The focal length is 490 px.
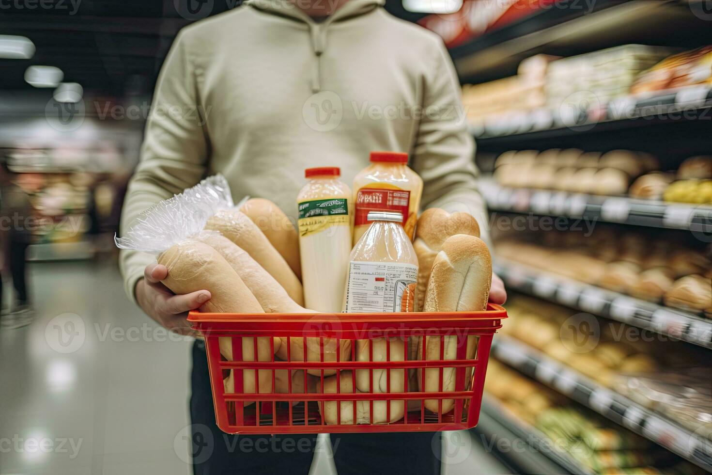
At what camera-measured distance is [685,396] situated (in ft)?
6.00

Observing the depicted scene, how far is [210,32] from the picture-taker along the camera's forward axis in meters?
1.23

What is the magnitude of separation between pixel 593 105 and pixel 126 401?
3229 mm

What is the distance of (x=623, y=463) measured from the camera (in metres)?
2.12

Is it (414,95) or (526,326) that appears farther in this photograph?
(526,326)

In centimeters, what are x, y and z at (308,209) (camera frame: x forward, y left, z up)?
(88, 9, 5)

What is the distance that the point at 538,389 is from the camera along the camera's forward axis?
9.29 ft

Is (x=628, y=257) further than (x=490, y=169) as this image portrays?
No

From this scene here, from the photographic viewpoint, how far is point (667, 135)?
2.44 meters

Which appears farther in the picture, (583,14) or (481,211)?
(583,14)

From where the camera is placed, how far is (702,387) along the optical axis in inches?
73.9

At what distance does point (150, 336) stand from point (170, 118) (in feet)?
10.3

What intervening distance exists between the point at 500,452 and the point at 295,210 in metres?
2.10

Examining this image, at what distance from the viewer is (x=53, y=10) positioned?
3.49 m

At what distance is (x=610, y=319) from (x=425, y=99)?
6.22 ft

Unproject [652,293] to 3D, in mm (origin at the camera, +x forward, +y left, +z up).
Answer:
(2010, -1212, -231)

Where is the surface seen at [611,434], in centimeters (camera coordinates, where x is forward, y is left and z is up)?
(225, -117, -90)

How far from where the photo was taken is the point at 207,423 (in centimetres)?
115

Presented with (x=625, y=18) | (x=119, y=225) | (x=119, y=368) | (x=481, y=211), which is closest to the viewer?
(x=481, y=211)

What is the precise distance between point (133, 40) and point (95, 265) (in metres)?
2.13

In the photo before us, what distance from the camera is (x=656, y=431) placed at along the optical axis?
5.83 feet

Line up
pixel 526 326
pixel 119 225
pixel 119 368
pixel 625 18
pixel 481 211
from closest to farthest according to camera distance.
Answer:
pixel 481 211
pixel 625 18
pixel 526 326
pixel 119 368
pixel 119 225

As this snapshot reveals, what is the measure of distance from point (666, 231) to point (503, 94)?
1.21m
